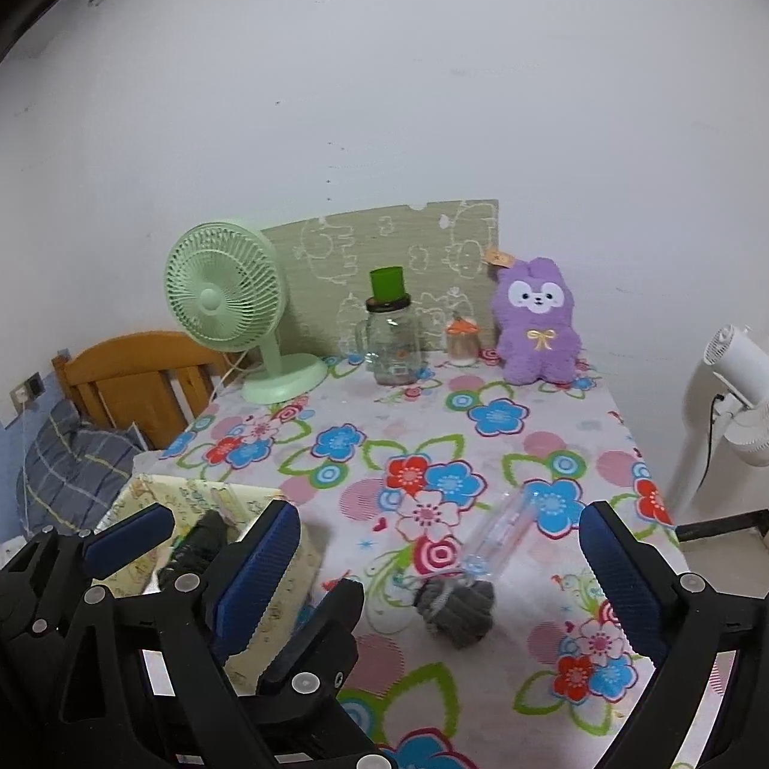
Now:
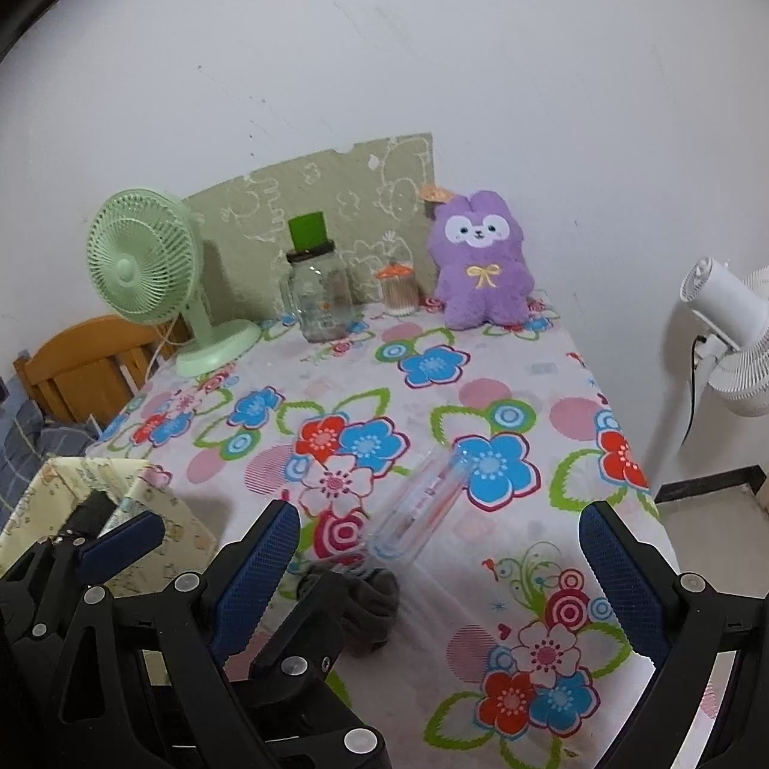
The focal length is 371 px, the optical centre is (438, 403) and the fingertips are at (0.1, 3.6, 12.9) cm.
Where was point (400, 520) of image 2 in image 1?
[491, 545]
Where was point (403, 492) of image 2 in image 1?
[488, 523]
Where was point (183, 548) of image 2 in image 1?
[301, 565]
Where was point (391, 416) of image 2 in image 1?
[468, 460]
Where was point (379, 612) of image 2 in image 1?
[486, 612]
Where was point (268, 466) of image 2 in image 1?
[361, 496]
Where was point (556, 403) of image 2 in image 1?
[602, 455]
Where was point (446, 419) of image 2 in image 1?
[514, 465]
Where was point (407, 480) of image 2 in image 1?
[490, 514]
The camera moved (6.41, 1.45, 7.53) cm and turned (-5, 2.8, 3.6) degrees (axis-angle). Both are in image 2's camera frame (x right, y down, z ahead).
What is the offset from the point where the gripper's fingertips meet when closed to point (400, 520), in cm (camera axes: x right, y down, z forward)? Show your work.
Match in image 1: (491, 545)
Lens distortion: too large to triangulate
Depth ≈ 24.1 cm
Right of the camera ≈ -2.6 cm
Down from the camera ≈ 7.9 cm
From the fingertips = (right, down, depth) - fingertips = (-2.6, 7.9, 24.1) - (0.1, 3.6, 12.9) = (-2.7, 4.3, 11.2) cm
Would the fingertips close on that exact spot? no
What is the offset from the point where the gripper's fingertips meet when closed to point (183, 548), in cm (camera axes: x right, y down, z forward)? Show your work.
Match in image 1: (301, 565)
Lens distortion: too large to triangulate
Depth ≈ 20.9 cm
Right of the camera ≈ -18.6 cm
Down from the camera ≈ 10.6 cm
From the fingertips = (right, down, depth) - fingertips = (-18.6, 10.6, 20.9) - (0.1, 3.6, 12.9) = (-18.7, 7.0, 8.0) cm
Would the fingertips close on that exact spot? no
